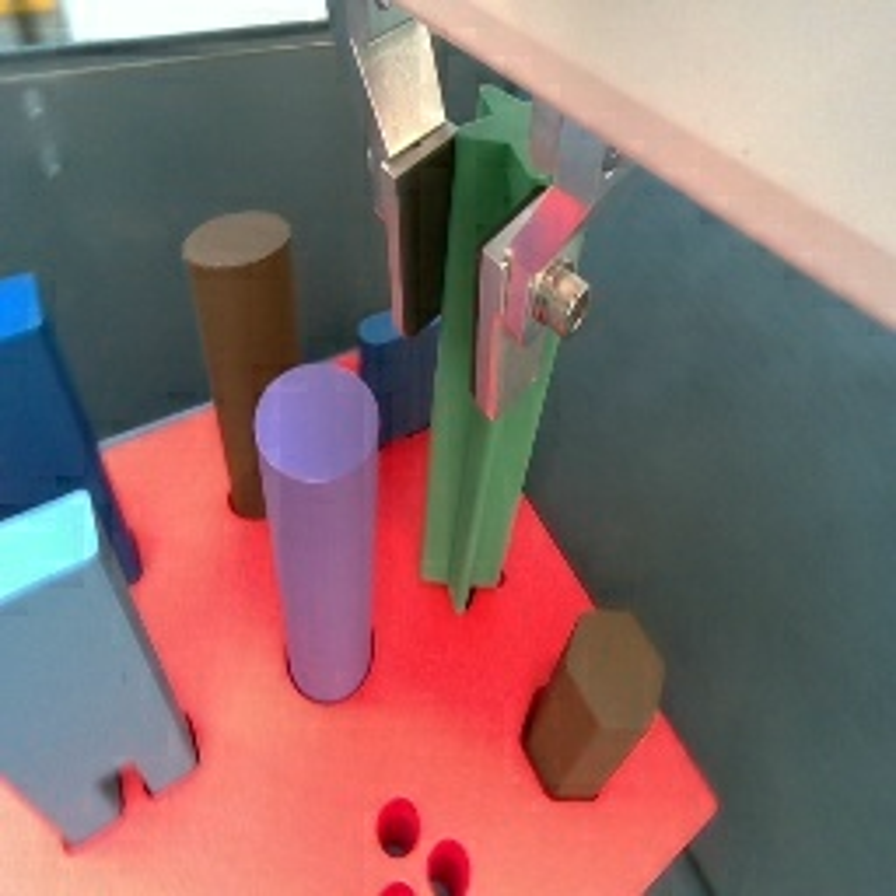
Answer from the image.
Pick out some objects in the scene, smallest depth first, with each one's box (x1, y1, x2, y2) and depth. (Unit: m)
blue block: [0, 490, 196, 844]; 0.138 m
purple cylinder: [256, 364, 378, 704]; 0.143 m
brown hexagonal prism: [522, 609, 665, 802]; 0.168 m
blue block: [0, 273, 140, 581]; 0.169 m
brown cylinder: [182, 210, 301, 518]; 0.174 m
red board: [0, 413, 714, 896]; 0.195 m
blue block: [357, 312, 441, 444]; 0.252 m

